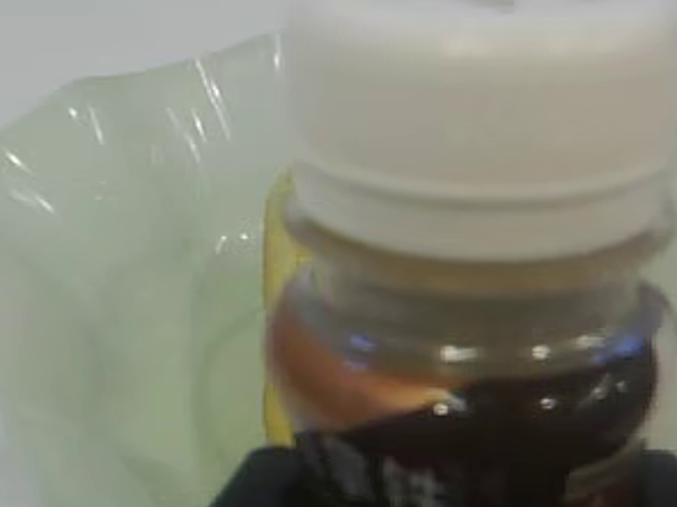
> What's the z-distance of the spot at pixel x=180, y=466 from the camera, in millimeters?
290 mm.
> Which object lies further away from the lens, the spot at pixel x=226, y=354 or the spot at pixel x=209, y=8?
The spot at pixel x=209, y=8.
> whats closer to the camera the spot at pixel x=432, y=246 or the spot at pixel x=106, y=420
The spot at pixel x=432, y=246.
> Tell me how far into the scene the spot at pixel x=63, y=439 sits, measured from the camera. Use millimeters.
284 mm.
> How far apart, point to point, are the spot at pixel x=209, y=8 and the spot at pixel x=42, y=209, in millimeters?
234 mm.
> Please report the distance between the lens and the spot at pixel x=42, y=209. Use millimeters.
316 mm.
